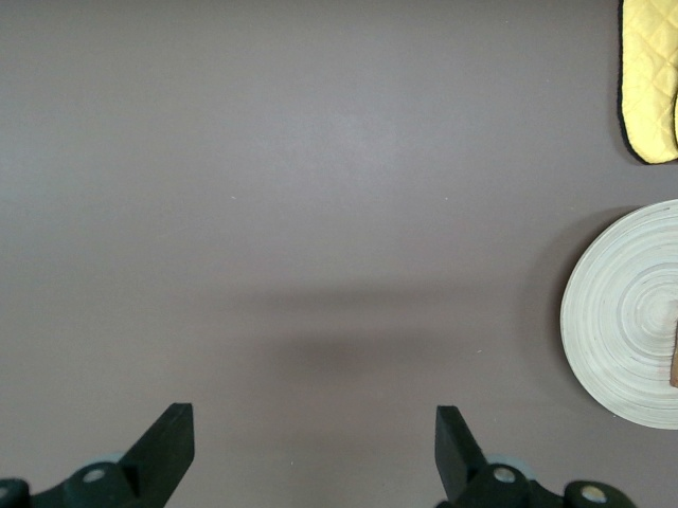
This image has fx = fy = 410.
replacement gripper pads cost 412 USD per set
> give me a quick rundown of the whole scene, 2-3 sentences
A mostly empty grey surface seen from above, with two black gripper fingers at the bottom edge. On the right there's a round whitish disc with concentric rings, cut off by the frame and with a bit of something brown on it. A yellow quilted item with dark edging pokes in at the top right corner.
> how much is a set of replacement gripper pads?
412 USD
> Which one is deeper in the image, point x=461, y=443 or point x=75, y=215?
That would be point x=75, y=215.
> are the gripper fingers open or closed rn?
The gripper fingers are open, spread wide apart.
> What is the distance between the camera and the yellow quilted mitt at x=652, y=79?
I'd say 19.3in.
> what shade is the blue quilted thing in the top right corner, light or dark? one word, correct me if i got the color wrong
Yellow
